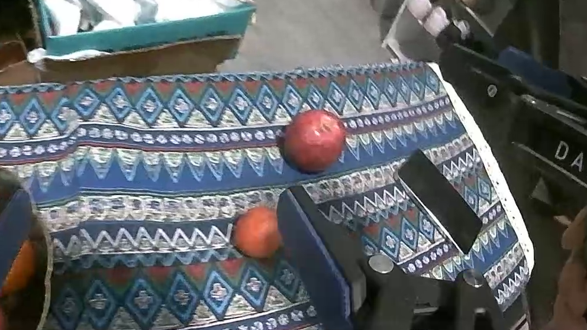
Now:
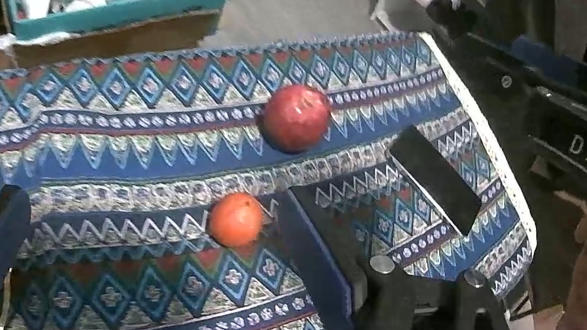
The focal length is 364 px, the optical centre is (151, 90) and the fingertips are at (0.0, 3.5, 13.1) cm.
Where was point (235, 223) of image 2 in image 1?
[258, 235]
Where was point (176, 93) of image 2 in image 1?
[204, 114]
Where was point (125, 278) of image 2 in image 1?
[157, 283]
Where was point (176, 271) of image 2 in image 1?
[202, 278]
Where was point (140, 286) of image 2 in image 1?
[170, 290]
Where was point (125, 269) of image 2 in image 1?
[157, 275]
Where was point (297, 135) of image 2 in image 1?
[316, 156]
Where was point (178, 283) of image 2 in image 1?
[205, 289]
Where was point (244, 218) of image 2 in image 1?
[266, 231]
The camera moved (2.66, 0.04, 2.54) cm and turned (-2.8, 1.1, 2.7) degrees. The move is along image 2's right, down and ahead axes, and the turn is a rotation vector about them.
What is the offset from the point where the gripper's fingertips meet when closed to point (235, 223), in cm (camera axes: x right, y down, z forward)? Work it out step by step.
Match in image 1: (258, 235)
Lens distortion: too large to triangulate
Depth by eye: about 27.2 cm
Right of the camera: about 6.7 cm
Down from the camera: about 10.7 cm
From the fingertips = (right, down, depth) - fingertips = (6.7, 10.7, 27.2) - (0.0, 3.5, 13.1) = (6.7, 7.2, 14.1) cm
Between the fingers? no
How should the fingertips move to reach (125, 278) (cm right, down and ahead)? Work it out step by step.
Match in image 1: (157, 283)
Lens distortion: too large to triangulate
Depth by eye: about 25.7 cm
Right of the camera: about -2.1 cm
Down from the camera: about 14.8 cm
From the fingertips = (right, down, depth) - fingertips = (-2.1, 14.8, 25.7) - (0.0, 3.5, 13.1) = (-2.1, 11.3, 12.6) cm
Between the fingers? no
